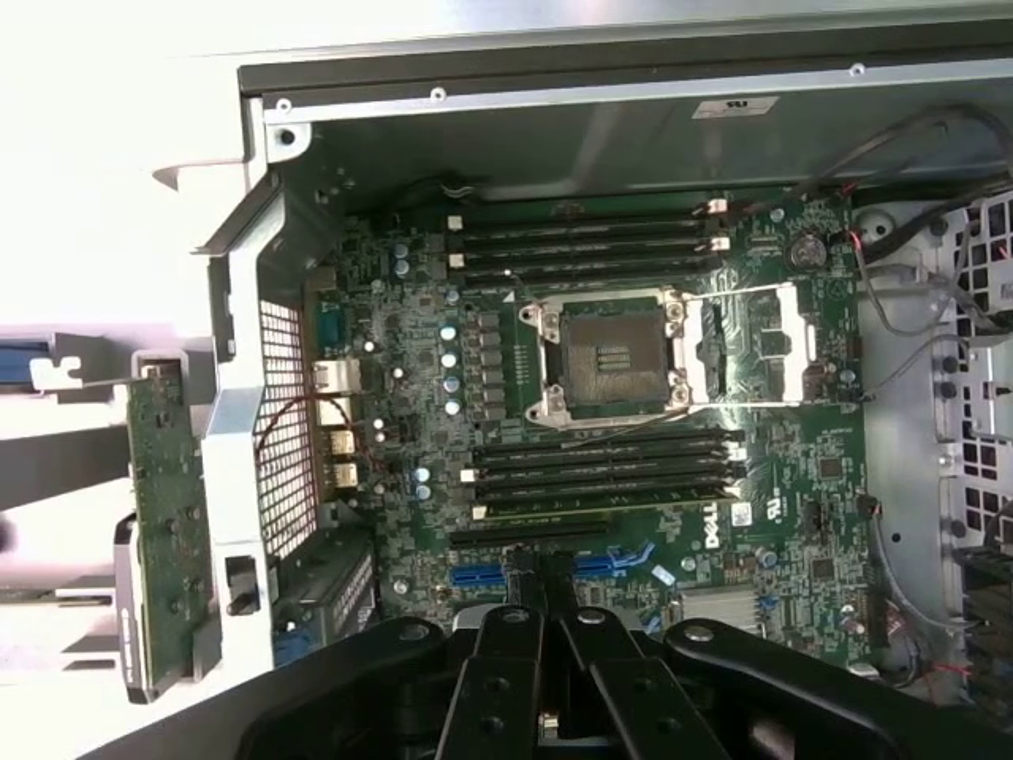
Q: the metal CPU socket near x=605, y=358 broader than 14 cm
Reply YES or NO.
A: NO.
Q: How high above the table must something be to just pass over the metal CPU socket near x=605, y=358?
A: 1.8 cm.
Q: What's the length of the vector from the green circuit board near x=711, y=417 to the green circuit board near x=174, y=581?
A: 29.9 cm.
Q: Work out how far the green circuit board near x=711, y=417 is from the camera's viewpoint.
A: 35.3 cm.
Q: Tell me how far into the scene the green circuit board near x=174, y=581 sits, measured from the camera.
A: 31.5 cm.
